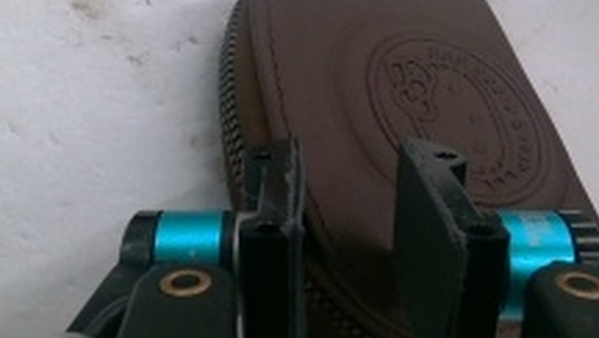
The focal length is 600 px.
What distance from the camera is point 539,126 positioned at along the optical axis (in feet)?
0.529

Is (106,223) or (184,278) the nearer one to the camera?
(184,278)

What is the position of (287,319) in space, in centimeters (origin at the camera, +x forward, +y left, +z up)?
(7.7, 0.2, -1.9)

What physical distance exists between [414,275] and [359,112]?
0.039 metres

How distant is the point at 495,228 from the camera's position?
7.5 centimetres

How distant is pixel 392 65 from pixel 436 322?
0.232 ft

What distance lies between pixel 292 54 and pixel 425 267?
55 mm

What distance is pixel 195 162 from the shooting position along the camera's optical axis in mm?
134

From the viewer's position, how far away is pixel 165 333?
63mm

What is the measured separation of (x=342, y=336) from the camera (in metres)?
0.101

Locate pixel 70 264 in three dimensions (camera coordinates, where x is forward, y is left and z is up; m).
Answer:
(0.110, 0.042, -0.018)

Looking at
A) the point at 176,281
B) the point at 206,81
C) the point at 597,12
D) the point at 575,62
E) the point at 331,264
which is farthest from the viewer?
the point at 597,12

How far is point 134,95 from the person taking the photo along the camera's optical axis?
0.446 feet

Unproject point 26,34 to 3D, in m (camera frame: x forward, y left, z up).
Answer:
(0.132, 0.060, 0.029)

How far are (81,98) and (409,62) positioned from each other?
73 mm

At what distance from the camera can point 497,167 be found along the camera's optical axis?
13.8 cm

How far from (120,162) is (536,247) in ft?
0.273

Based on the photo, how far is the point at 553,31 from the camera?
249 millimetres

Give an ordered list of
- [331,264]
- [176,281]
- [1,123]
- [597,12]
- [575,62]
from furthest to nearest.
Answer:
[597,12]
[575,62]
[1,123]
[331,264]
[176,281]

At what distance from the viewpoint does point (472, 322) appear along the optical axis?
7.6 cm

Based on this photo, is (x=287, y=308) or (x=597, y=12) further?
(x=597, y=12)

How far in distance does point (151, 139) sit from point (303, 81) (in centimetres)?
3.8

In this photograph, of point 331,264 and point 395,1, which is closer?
point 331,264
